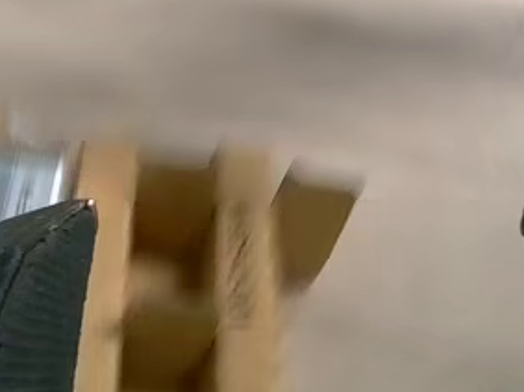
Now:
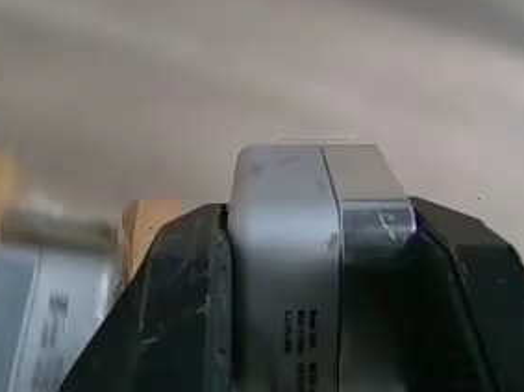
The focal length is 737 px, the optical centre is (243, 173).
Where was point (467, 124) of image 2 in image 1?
[349, 101]
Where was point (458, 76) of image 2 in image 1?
[344, 68]
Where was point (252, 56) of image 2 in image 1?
[180, 60]
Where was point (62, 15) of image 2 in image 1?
[34, 38]
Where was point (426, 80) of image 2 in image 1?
[318, 71]
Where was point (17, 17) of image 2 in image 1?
[0, 40]
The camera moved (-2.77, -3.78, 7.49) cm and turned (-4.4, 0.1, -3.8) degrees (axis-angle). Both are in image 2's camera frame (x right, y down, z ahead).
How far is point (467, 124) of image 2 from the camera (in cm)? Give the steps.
Match in image 1: (349, 101)
Lens distortion: small
Without the rotation = (349, 101) rotated by (4.4, -0.1, 3.8) degrees = (355, 51)
Disparity in x = 355 − 467 = -112 px
Pixels from centre = 355 − 243 = 112 px
Depth = (focal length × move right − pixels from centre × move ahead) ÷ disparity = (737 × (-2.77) − 112 × 7.49) ÷ (-112) = (-2041.49 − 838.88) ÷ (-112) = -2880.37 ÷ (-112) = 25.7 cm
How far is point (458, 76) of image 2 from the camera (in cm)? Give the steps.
Match in image 1: (344, 68)
Lens distortion: small
Without the rotation = (344, 68) rotated by (4.4, -0.1, 3.8) degrees = (353, 17)
Disparity in x = 353 − 458 = -105 px
Pixels from centre = 353 − 243 = 110 px
Depth = (focal length × move right − pixels from centre × move ahead) ÷ disparity = (737 × (-2.77) − 110 × 7.49) ÷ (-105) = (-2041.49 − 823.9) ÷ (-105) = -2865.39 ÷ (-105) = 27.3 cm
